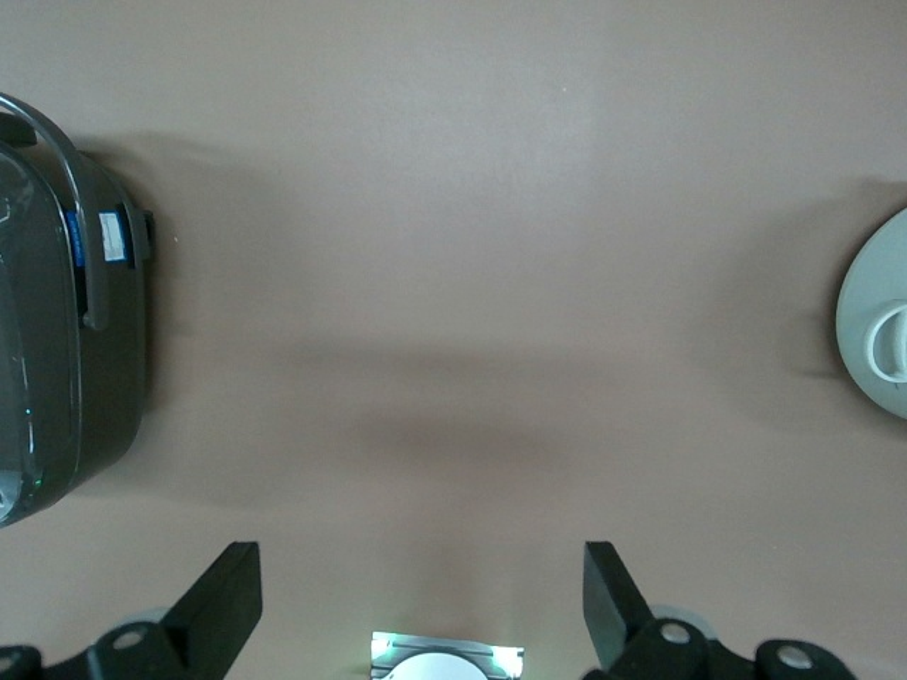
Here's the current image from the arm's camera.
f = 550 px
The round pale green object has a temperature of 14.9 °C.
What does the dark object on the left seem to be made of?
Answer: It seems to be made of glossy plastic.
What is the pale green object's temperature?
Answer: Its temperature is 14.9 °C.
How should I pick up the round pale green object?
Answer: Grip it gently by the small loop on it.
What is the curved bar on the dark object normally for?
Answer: Lifting and carrying it
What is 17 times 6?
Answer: 17 times 6 is 102.
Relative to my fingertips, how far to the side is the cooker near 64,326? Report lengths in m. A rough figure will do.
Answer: 0.32 left
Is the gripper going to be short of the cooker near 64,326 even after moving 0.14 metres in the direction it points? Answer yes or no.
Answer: Yes
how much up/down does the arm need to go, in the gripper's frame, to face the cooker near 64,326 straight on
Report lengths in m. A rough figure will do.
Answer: 0.05 up
